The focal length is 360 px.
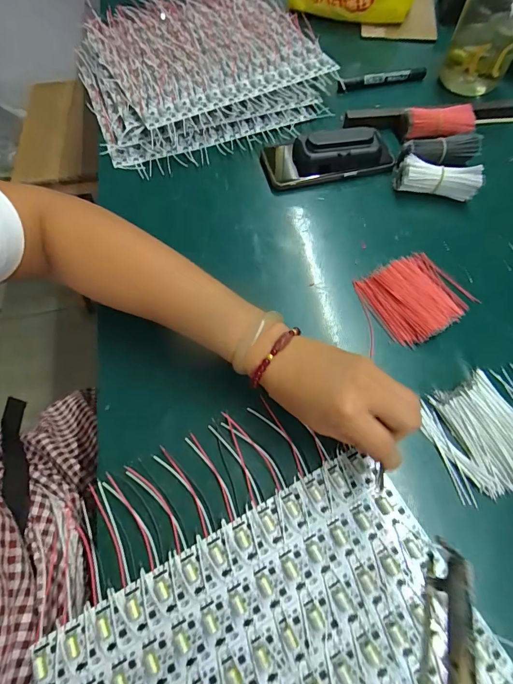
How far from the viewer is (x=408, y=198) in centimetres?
45.1

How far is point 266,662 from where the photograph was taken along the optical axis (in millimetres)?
249

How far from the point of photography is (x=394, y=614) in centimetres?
26.6

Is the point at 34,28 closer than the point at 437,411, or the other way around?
the point at 437,411

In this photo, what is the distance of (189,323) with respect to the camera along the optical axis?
30.6cm

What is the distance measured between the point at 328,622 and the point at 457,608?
0.371ft

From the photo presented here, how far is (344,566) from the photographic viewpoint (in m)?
0.279

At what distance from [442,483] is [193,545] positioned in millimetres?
214

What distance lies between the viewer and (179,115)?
465 millimetres

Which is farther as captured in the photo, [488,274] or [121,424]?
[488,274]

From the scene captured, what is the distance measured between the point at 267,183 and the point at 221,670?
479mm

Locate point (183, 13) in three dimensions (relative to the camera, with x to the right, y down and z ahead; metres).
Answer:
(-0.115, -0.515, 0.568)

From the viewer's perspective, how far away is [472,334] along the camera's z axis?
0.362 m

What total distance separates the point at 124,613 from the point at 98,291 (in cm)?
25.3

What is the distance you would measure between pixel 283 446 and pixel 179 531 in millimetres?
109

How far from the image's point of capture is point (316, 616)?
261 millimetres

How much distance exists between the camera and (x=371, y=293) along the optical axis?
0.384m

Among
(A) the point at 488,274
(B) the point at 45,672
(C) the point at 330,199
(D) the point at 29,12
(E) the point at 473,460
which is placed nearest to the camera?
(B) the point at 45,672

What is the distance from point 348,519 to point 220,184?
0.398 meters

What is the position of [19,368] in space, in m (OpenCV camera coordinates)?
(-0.766, 0.085, 1.167)

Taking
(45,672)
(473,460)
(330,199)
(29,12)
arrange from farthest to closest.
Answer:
1. (29,12)
2. (330,199)
3. (473,460)
4. (45,672)

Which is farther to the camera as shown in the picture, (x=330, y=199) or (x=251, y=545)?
(x=330, y=199)

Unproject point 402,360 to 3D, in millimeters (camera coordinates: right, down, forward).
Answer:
(146, 18, 362)
